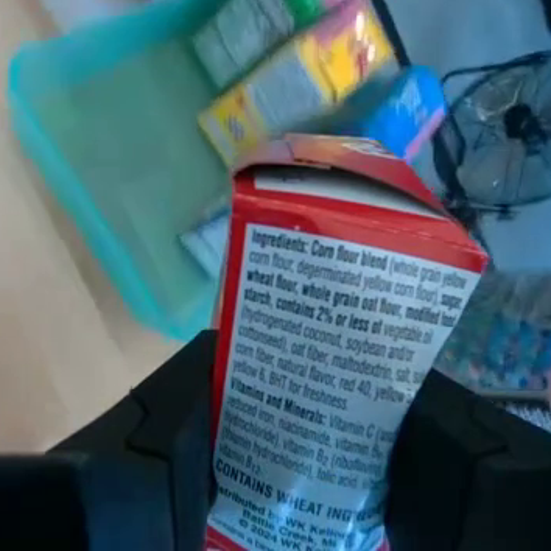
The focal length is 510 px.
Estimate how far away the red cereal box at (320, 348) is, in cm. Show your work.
Physical span ≈ 3.2 cm
Endpoints: (217, 337), (433, 360)
Apparent span = √((433 − 217)² + (360 − 337)²) = 217 px
Distance from the camera = focal length × physical span ÷ apparent span = 510 × 3.2 ÷ 217 = 7.5 cm
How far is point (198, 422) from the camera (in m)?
0.073
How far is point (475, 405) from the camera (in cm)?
7.1
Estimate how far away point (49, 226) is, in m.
0.319
